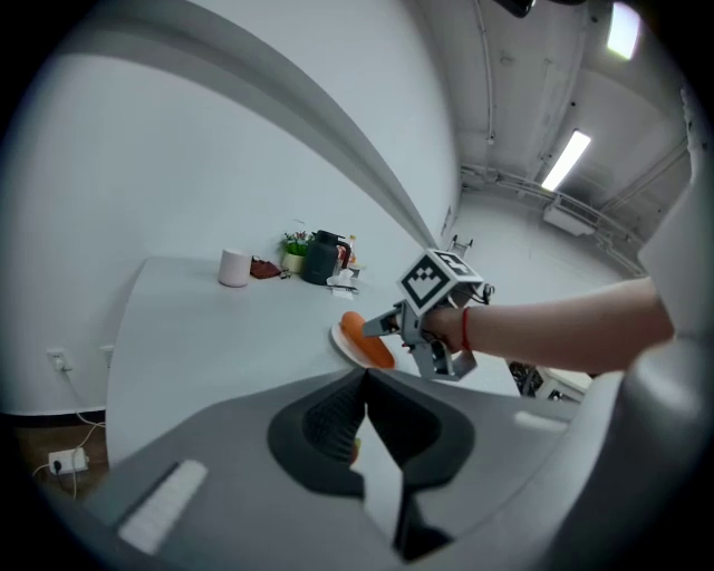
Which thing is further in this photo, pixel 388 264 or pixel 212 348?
pixel 388 264

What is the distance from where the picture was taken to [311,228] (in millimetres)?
805

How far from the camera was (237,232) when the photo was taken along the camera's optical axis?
0.533 m

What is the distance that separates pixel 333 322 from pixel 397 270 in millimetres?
1679

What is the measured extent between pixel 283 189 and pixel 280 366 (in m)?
0.682

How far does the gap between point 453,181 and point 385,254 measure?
6.188 feet

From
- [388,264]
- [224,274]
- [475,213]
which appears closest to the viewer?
[224,274]

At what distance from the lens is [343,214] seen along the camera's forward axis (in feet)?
3.082

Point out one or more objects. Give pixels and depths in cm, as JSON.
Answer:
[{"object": "sausage", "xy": [366, 342], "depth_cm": 31.3}]

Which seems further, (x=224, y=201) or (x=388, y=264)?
(x=388, y=264)

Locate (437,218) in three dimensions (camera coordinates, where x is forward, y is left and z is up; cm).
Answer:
(205.8, -106.4, 91.8)

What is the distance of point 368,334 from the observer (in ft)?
0.927

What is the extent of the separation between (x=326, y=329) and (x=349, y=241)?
0.502m

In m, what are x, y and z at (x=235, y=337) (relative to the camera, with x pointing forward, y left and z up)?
(0.231, 0.199, -0.083)

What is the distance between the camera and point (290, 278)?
24.67 inches

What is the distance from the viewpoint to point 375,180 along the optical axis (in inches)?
40.39

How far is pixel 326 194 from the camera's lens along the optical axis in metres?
0.789

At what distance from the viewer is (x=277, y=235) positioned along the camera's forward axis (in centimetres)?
67.5
